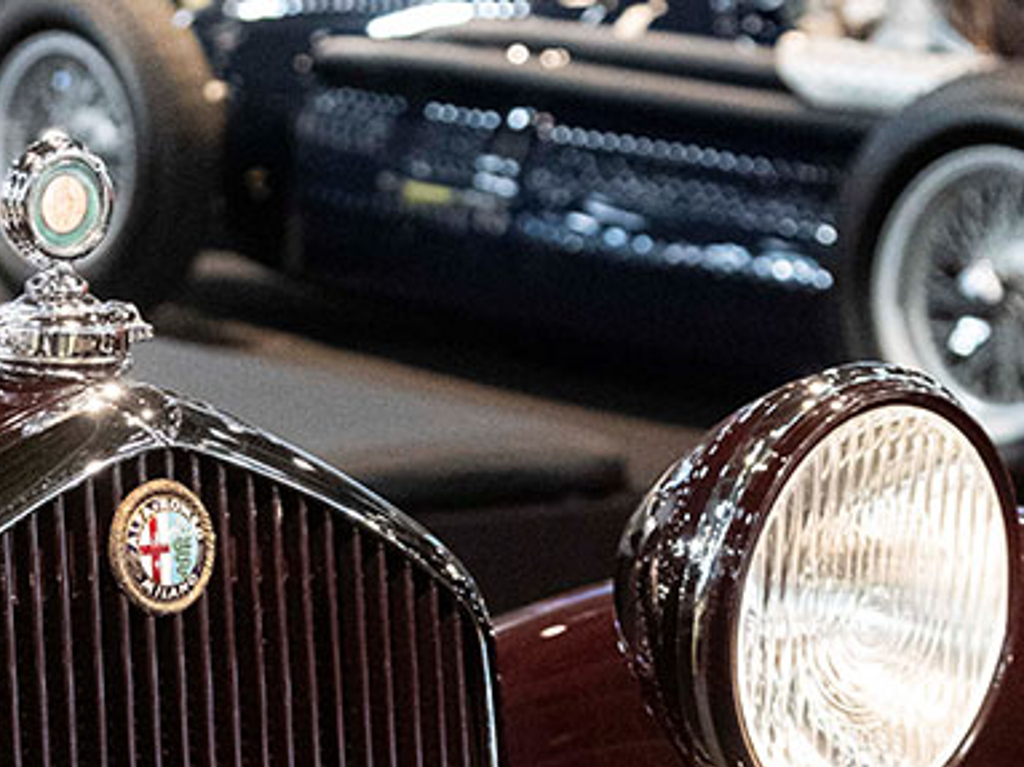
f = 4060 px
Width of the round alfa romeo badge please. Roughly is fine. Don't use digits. seven centimetres
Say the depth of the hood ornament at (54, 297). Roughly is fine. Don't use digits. two hundred eight centimetres
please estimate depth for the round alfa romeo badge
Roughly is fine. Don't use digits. two hundred one centimetres
